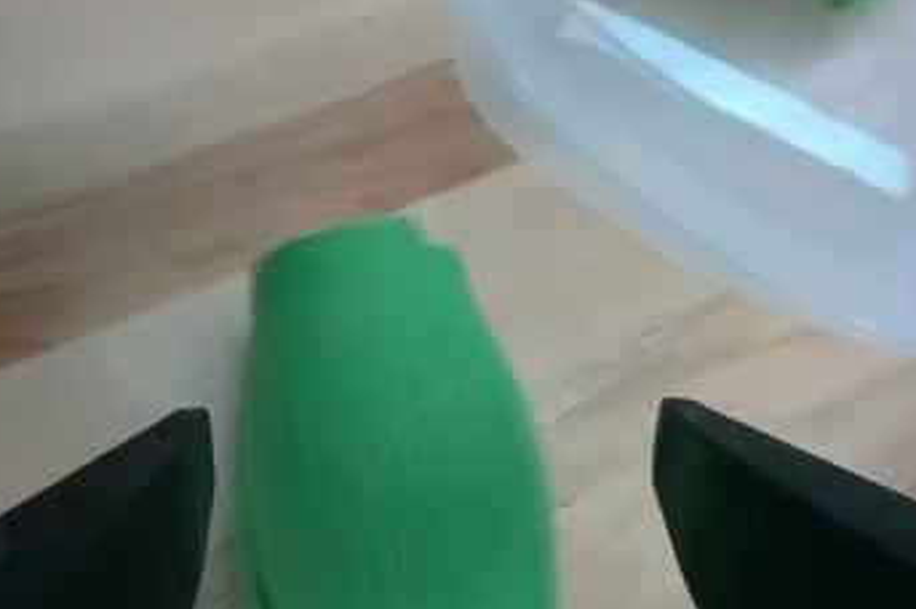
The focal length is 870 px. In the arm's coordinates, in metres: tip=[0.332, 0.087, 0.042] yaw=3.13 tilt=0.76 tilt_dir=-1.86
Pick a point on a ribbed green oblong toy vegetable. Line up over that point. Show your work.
Ribbed green oblong toy vegetable: pixel (391, 498)
Where the gripper would land: (415, 452)
Error right in the picture ≈ -0.003 m
Error up in the picture ≈ -0.006 m
Picture right, in the arm's axes = (cos(yaw), sin(yaw)) = (cos(3.13), sin(3.13)) = (-1.000, 0.012)
Picture up, in the arm's axes = (-sin(yaw), cos(yaw)) = (-0.012, -1.000)
Move = error right × picture right + error up × picture up = -0.003 × (-1.000, 0.012) + (-0.006) × (-0.012, -1.000) = (0.003, 0.006) m
Target = tip + move = (0.332, 0.087) + (0.003, 0.006) = (0.335, 0.093) m
Length of the move = √(0.003² + 0.006²) = 0.007 m
Lined up before moving (within 0.02 m)? 0.007 < 0.02, so yes
